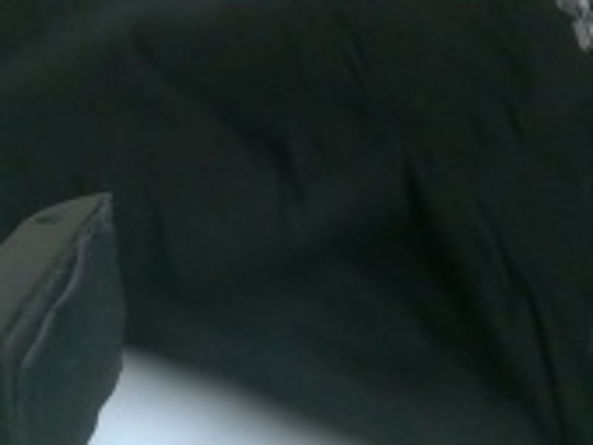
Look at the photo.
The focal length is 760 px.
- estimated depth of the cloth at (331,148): 22.3 cm
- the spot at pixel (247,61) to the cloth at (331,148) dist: 3.8 cm
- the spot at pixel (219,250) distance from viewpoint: 19.2 cm
